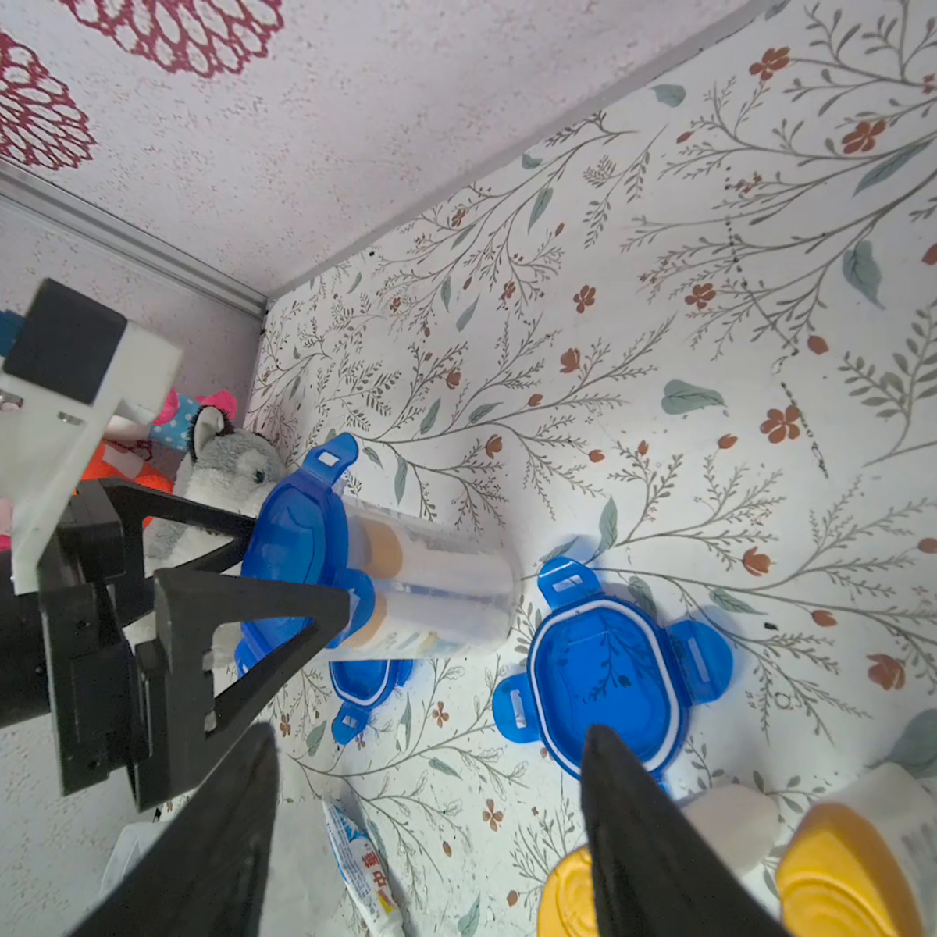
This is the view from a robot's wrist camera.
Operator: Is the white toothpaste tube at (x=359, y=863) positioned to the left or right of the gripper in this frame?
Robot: Left.
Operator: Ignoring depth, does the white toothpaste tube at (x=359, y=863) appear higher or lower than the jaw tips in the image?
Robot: Lower.
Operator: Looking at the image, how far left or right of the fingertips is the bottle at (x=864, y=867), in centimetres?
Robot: Right by 9 centimetres.
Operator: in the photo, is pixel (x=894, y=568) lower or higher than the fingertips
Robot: Higher.
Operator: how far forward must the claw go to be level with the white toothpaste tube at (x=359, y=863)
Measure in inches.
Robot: About 5 inches.
